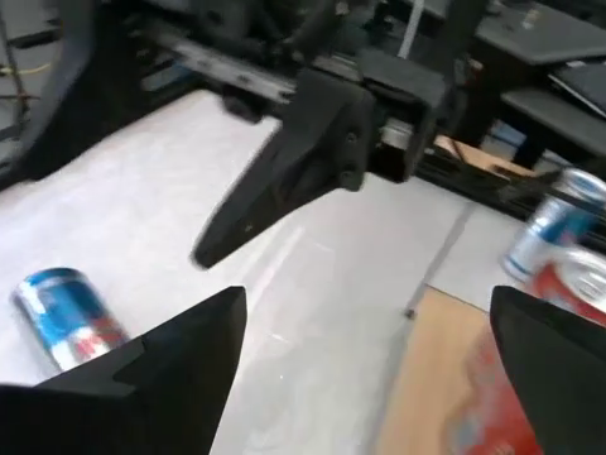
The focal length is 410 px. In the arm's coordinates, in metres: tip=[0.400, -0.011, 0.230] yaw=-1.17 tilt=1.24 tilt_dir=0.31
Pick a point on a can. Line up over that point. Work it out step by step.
Can: at (77, 333)
Where the gripper would land: below the image
Error right in the image ≈ -0.139 m
Error up in the image ≈ 0.097 m
Image right, in the arm's axes = (cos(yaw), sin(yaw)) = (cos(-1.17), sin(-1.17)) = (0.390, -0.921)
Image up, in the arm's axes = (-sin(yaw), cos(yaw)) = (0.921, 0.390)
Move = error right * image right + error up * image up = -0.139 * (0.390, -0.921) + 0.097 * (0.921, 0.390) = (0.035, 0.166) m
Target = tip + move = (0.400, -0.011) + (0.035, 0.166) = (0.435, 0.155) m
Distance to move = sqrt(0.035^2 + 0.166^2) = 0.170 m
Already lined up (within 0.02 m)? 0.170 >= 0.02, so no
